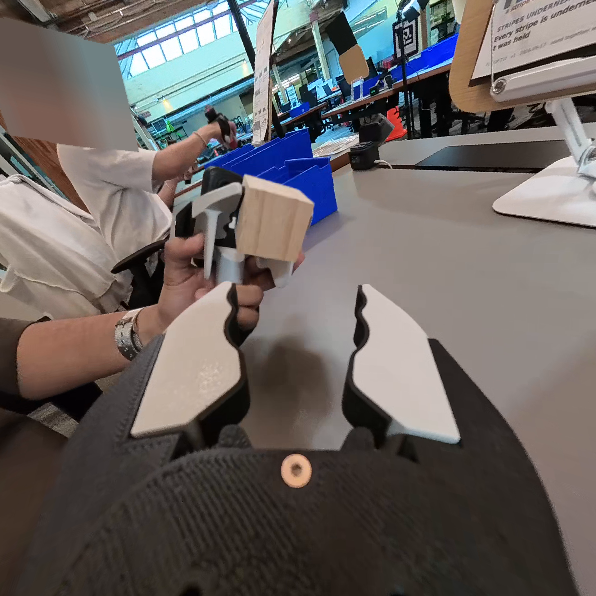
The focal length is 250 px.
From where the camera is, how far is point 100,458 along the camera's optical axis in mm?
55

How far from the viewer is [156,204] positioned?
3.335 feet

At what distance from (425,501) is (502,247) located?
0.318 metres

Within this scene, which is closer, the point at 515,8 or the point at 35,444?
the point at 515,8

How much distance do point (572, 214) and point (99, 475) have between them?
1.376ft

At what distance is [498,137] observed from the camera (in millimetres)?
504

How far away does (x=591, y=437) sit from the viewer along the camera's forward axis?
141 millimetres

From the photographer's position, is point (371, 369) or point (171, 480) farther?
point (371, 369)

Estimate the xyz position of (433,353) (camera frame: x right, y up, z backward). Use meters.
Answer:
(0.046, -0.019, -0.085)

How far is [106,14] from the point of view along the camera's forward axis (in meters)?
4.103

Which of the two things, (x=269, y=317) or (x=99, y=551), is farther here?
(x=269, y=317)

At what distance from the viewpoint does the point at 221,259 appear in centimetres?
23.5

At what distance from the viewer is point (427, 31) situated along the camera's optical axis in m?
4.731

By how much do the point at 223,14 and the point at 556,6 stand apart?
7311 mm

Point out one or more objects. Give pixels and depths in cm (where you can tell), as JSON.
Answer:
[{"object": "blue bin", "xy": [306, 190]}, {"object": "grey table", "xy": [435, 258], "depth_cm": 30.3}]

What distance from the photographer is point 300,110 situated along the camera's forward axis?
404.2cm

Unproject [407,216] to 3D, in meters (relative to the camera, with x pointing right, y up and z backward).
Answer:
(0.177, 0.131, -0.402)

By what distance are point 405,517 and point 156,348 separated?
81 millimetres
